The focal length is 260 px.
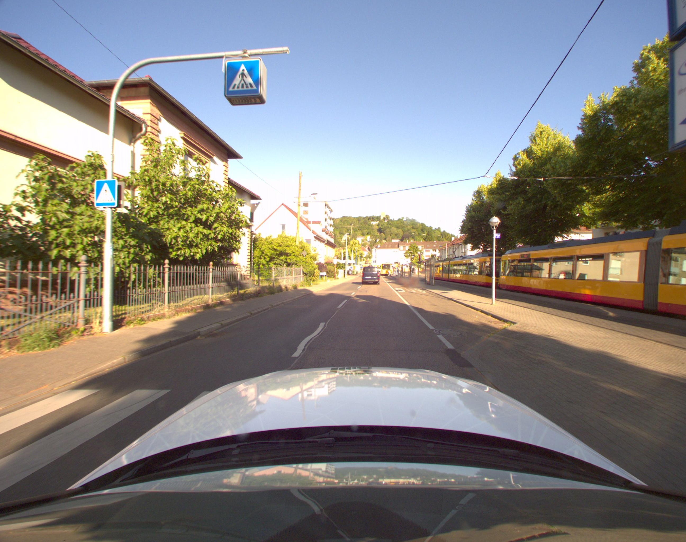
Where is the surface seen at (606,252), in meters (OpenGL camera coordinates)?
(11.56, 0.75, -11.45)

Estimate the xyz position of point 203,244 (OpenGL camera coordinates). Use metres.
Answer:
(-5.18, 0.89, -9.23)

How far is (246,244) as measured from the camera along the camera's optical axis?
20.3 m

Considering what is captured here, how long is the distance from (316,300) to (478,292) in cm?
1250

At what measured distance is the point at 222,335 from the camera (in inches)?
264

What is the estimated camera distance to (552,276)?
48.5 feet

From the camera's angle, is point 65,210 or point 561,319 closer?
point 65,210

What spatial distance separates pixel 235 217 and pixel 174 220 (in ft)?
6.73

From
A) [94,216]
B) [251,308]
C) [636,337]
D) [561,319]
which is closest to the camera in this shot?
[636,337]

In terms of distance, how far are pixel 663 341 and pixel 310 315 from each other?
936 centimetres

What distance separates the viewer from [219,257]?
11392 millimetres

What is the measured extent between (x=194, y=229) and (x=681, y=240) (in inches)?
660

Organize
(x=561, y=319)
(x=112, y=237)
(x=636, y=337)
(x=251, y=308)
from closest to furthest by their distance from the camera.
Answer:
1. (x=636, y=337)
2. (x=112, y=237)
3. (x=561, y=319)
4. (x=251, y=308)

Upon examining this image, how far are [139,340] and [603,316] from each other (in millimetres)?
14466

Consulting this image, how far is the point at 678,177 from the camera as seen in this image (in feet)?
42.0

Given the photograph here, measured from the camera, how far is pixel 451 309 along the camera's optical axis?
10.3m

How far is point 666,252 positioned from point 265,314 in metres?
17.0

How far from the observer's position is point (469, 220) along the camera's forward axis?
32.3m

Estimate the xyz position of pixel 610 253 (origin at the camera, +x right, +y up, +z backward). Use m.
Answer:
(11.63, 0.70, -11.38)

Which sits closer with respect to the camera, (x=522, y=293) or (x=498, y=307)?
(x=498, y=307)

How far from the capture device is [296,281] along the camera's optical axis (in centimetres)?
1998

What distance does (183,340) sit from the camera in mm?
5977

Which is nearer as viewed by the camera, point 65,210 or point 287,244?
point 65,210
